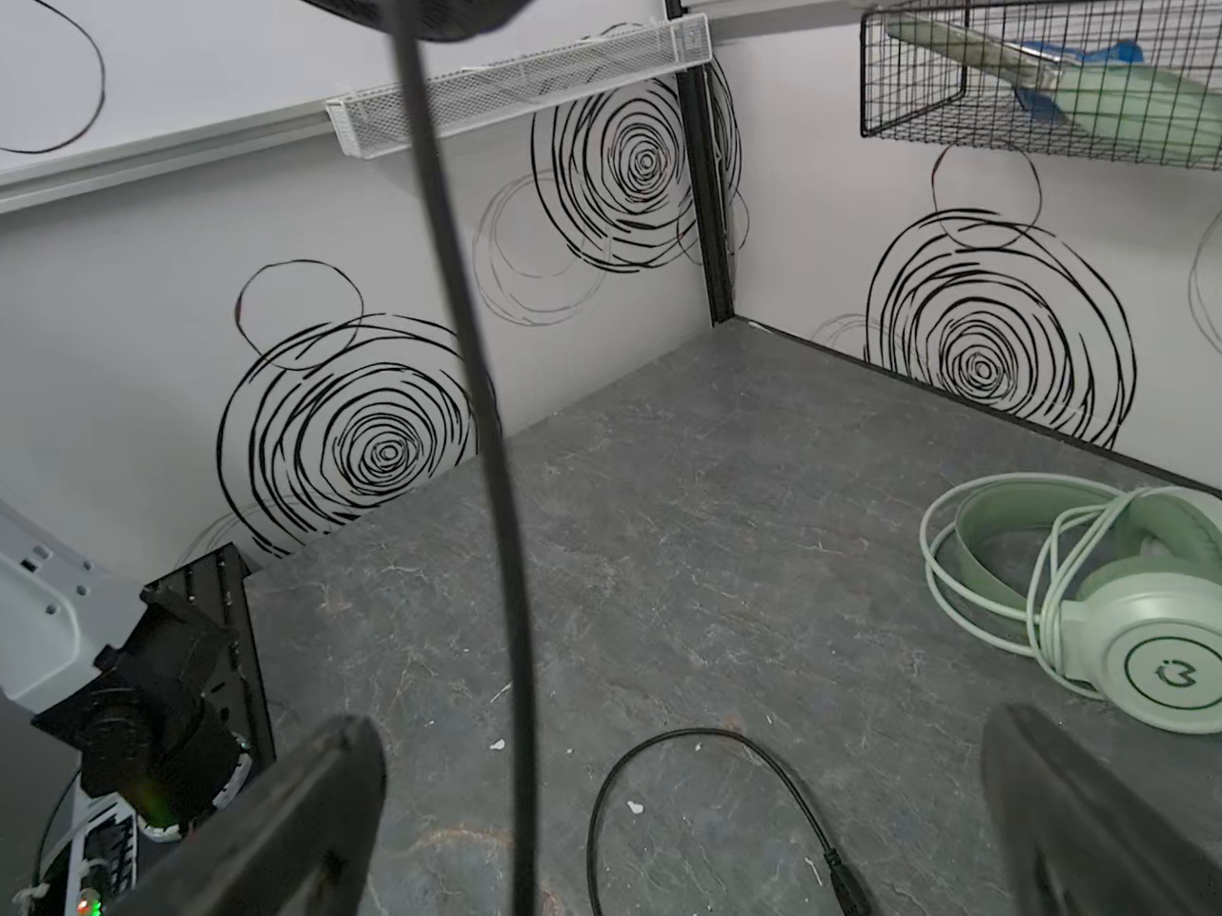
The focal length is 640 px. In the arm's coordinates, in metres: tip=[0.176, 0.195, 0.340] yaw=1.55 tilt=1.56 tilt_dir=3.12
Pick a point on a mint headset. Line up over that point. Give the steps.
Mint headset: at (1173, 648)
Going straight down, the gripper lands: below the picture
Error right in the picture ≈ 0.255 m
Error up in the picture ≈ 0.195 m
Picture right, in the arm's axes = (cos(yaw), sin(yaw)) = (cos(1.55), sin(1.55)) = (0.021, 1.000)
Picture up, in the arm's axes = (-sin(yaw), cos(yaw)) = (-1.000, 0.021)
Move = error right × picture right + error up × picture up = 0.255 × (0.021, 1.000) + 0.195 × (-1.000, 0.021) = (-0.190, 0.259) m
New position = tip + move = (0.176, 0.195) + (-0.190, 0.259) = (-0.014, 0.454) m
Distance to move = √((-0.190)² + 0.259²) = 0.321 m
Lined up before moving (within 0.02 m)? 0.321 ≥ 0.02, so no
